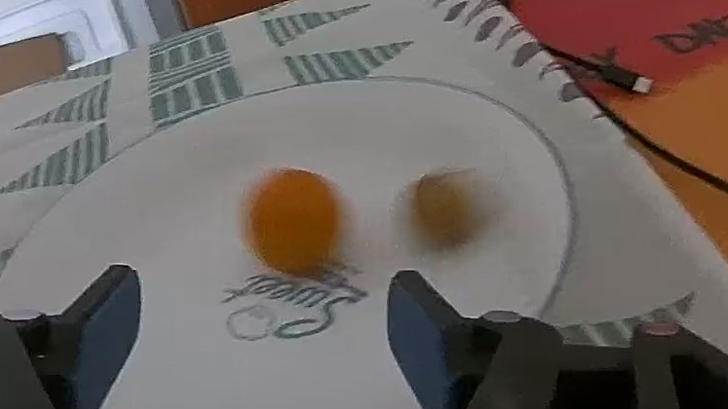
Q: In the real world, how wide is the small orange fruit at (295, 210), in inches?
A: 1.3
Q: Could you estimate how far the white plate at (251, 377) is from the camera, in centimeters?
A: 22.6
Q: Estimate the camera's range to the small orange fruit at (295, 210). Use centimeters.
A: 25.0
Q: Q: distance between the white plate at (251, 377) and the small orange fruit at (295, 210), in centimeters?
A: 5.9
